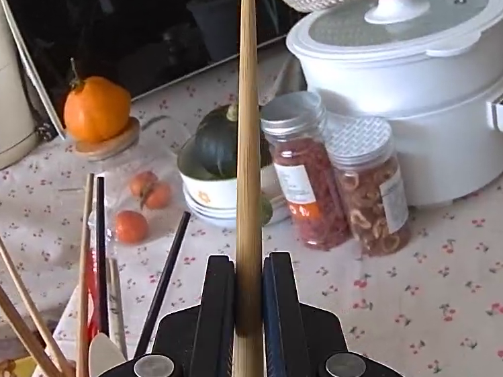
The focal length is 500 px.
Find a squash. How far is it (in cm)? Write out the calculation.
Position in the image: (95, 105)
Edges: (91, 143), (103, 78)
Span in pixels = √((103 − 91)² + (143 − 78)²) = 66 px
Actual span ≈ 7.6 cm
Depth = focal length × actual span / span in pixels = 500 × 7.6 / 66 = 57.6 cm
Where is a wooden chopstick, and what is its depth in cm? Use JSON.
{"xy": [43, 326], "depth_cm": 30.2}
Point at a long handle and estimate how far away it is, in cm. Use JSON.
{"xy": [248, 375], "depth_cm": 11.1}
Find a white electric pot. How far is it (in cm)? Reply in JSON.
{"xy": [420, 53], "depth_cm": 38.5}
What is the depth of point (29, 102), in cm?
74.3
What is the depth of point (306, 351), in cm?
8.4
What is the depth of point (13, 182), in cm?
69.9
